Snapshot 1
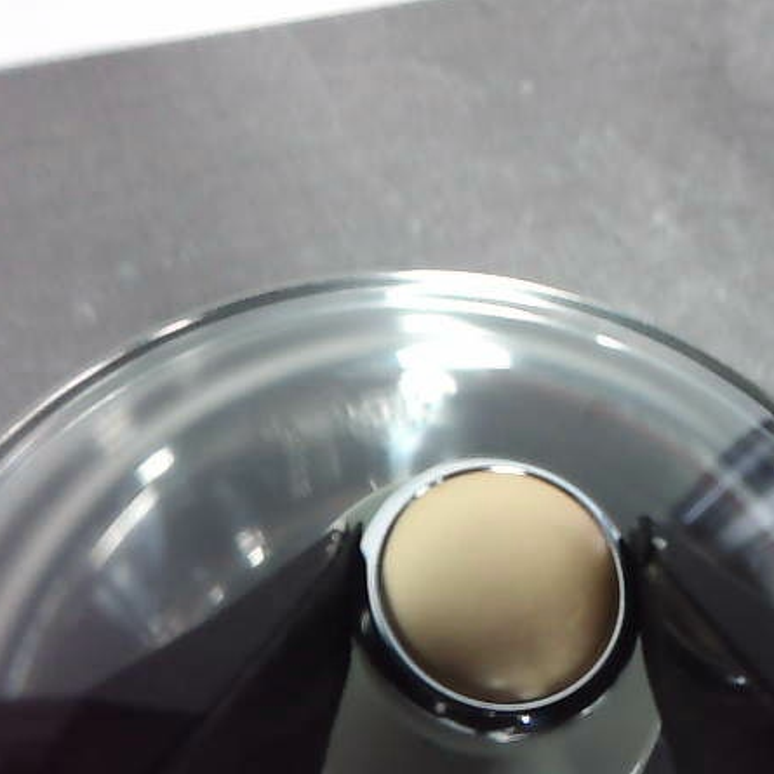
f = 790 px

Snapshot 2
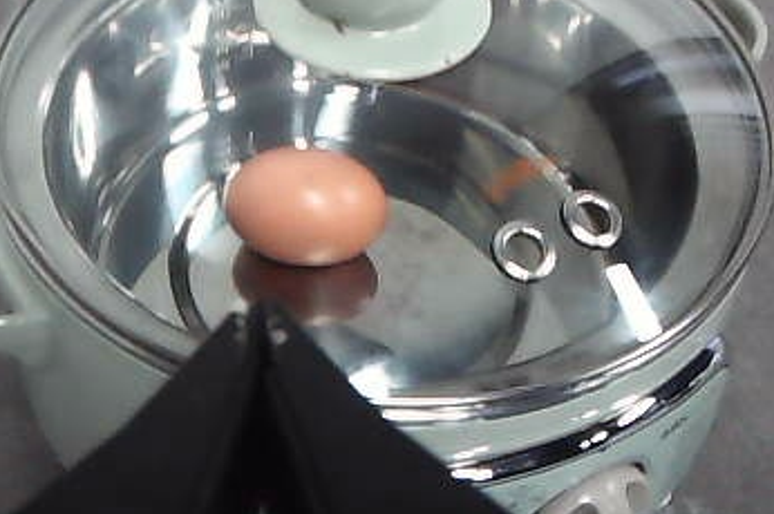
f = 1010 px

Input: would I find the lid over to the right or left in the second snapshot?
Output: right
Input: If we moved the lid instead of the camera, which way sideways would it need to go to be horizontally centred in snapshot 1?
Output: right
